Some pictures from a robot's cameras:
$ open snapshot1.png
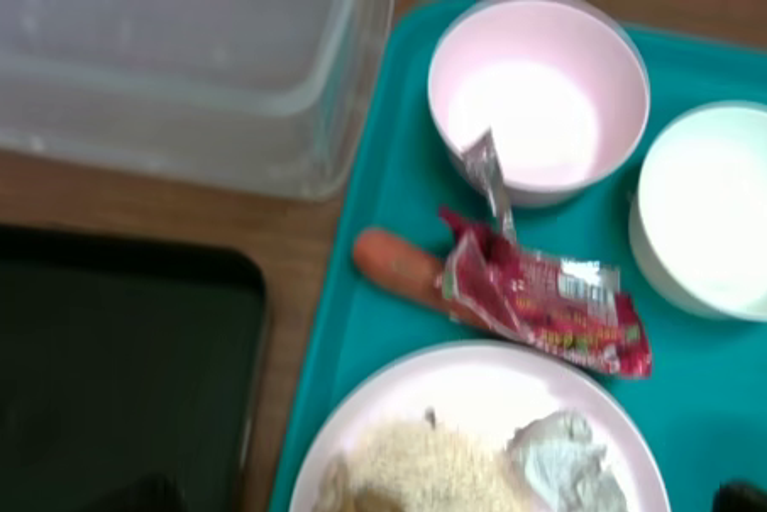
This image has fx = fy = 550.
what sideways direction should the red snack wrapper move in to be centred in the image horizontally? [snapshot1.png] left
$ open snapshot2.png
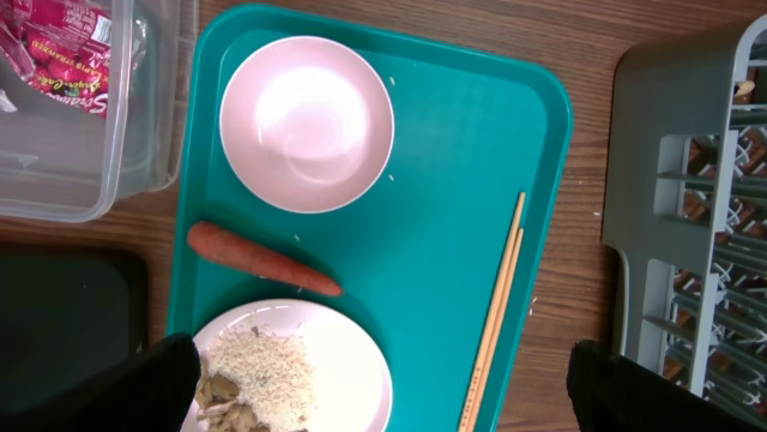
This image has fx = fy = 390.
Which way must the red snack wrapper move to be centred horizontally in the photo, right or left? right
